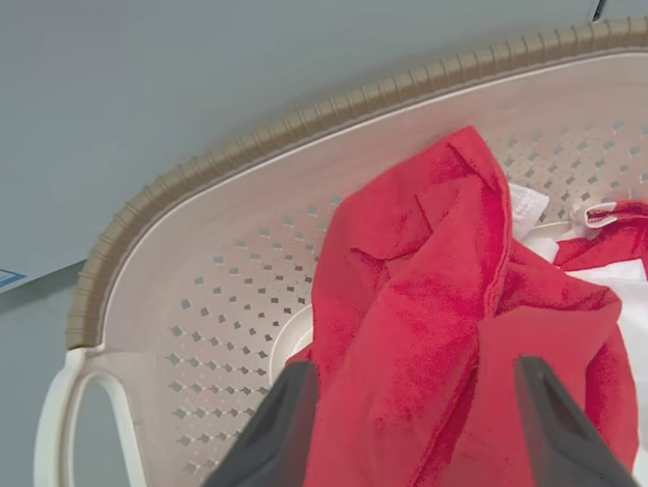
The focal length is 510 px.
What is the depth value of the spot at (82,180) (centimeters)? Roughly 25.8 cm.
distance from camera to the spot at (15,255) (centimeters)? Maybe 30.4 cm.
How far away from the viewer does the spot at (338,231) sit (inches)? It's about 8.9 in away.
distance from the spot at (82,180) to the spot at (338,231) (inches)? It comes to 4.9 in.
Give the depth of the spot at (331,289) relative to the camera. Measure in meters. Close to 0.231 m.
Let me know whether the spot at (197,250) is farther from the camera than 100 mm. Yes.
